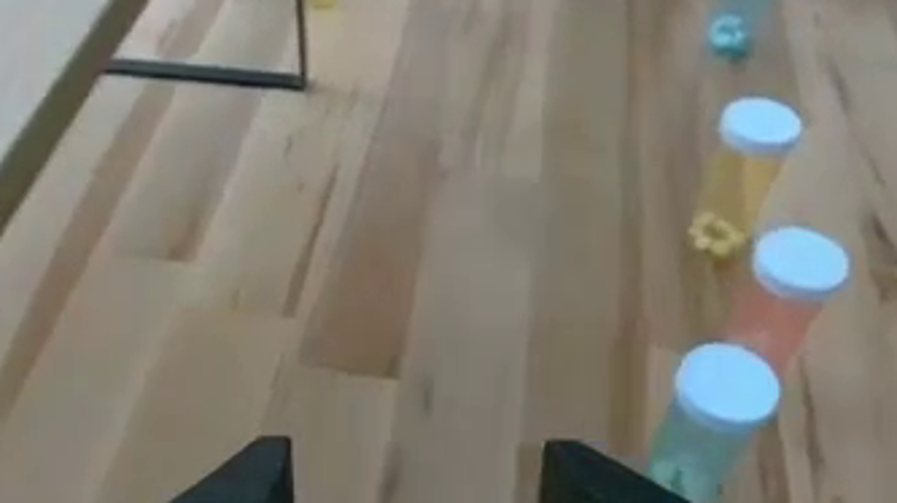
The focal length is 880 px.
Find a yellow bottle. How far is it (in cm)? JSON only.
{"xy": [758, 122], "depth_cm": 30.8}
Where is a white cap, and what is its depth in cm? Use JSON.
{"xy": [728, 380], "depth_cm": 23.8}
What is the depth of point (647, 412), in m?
0.308
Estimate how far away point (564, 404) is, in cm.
31.1
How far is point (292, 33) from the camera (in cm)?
46.2
